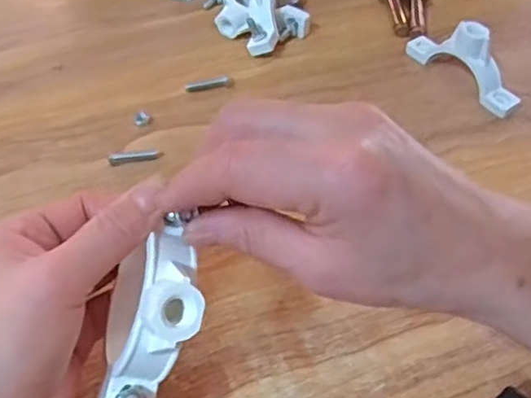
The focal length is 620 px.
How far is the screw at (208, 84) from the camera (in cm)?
41.2
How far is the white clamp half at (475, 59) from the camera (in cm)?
42.1
